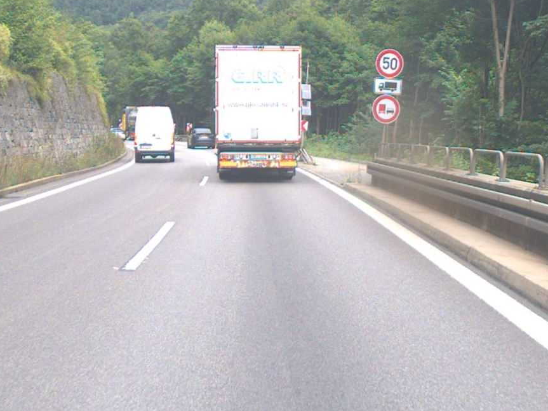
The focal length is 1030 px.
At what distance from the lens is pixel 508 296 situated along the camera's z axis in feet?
31.8

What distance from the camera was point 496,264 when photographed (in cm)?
1134

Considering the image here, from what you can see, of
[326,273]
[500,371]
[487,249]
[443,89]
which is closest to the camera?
[500,371]

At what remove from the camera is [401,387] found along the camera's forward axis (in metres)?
6.36

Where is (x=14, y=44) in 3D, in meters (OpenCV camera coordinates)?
(-8.91, -5.27, 35.13)

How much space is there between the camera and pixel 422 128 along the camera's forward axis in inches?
2631

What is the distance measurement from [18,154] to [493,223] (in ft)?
66.8

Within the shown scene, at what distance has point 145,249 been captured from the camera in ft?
44.2

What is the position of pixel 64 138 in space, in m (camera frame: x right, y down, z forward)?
(-8.46, -2.61, 41.56)

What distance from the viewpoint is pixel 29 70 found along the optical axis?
3668 cm

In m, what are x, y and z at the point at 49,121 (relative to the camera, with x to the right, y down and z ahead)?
(-8.39, -3.03, 38.52)

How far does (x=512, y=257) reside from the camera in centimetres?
1127

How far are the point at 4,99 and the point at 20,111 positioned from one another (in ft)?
6.33

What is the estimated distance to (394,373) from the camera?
6637 mm

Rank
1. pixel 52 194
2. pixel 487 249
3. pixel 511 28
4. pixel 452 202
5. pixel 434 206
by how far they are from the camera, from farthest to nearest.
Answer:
pixel 511 28 > pixel 52 194 > pixel 434 206 > pixel 452 202 > pixel 487 249

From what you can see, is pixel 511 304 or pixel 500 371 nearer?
pixel 500 371

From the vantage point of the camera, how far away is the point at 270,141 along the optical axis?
29737 millimetres

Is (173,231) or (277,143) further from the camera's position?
(277,143)

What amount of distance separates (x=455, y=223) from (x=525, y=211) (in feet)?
9.83

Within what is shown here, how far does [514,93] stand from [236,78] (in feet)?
35.2

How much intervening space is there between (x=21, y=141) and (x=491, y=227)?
843 inches

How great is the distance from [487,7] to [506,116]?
4.50m

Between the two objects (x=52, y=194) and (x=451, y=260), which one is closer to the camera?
(x=451, y=260)
